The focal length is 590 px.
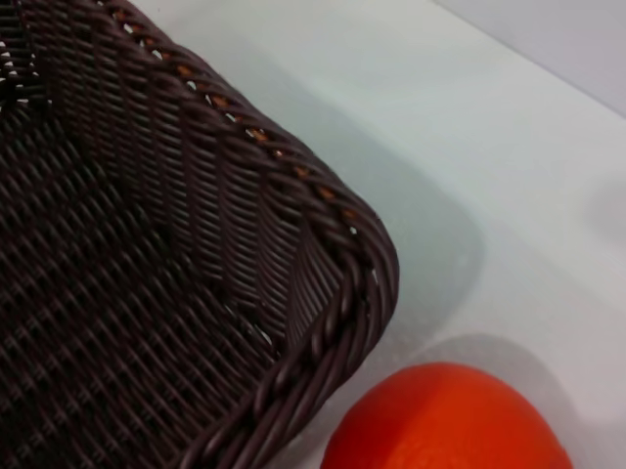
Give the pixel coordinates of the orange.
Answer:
(449, 419)

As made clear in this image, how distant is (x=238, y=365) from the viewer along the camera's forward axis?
318mm

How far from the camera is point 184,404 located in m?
0.306

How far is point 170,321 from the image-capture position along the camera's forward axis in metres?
0.330

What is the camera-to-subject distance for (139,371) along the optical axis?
0.315 meters

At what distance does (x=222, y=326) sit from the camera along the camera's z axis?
32.9 cm

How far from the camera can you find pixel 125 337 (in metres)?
0.325

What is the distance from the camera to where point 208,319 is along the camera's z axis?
13.03 inches

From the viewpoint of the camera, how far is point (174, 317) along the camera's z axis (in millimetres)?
332
